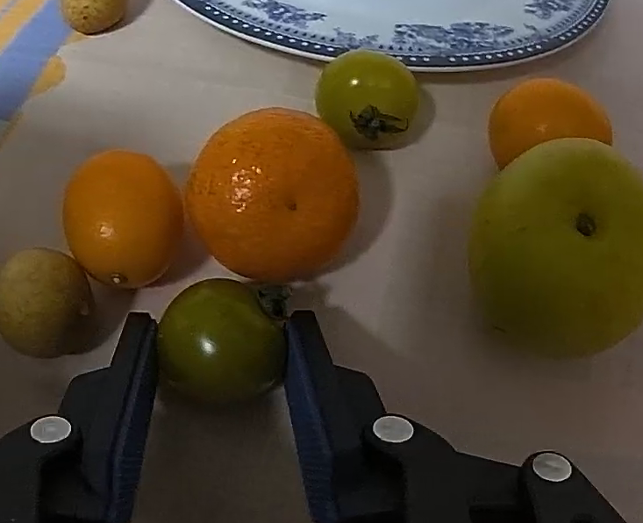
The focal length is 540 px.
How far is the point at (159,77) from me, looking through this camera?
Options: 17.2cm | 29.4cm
17.2cm
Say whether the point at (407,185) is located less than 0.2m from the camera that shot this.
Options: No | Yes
Yes
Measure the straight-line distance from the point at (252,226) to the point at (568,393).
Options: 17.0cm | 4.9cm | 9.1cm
9.1cm
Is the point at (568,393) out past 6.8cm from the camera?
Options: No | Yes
Yes
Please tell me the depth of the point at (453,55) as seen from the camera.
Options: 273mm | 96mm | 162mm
162mm
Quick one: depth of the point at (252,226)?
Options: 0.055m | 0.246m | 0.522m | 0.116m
0.116m
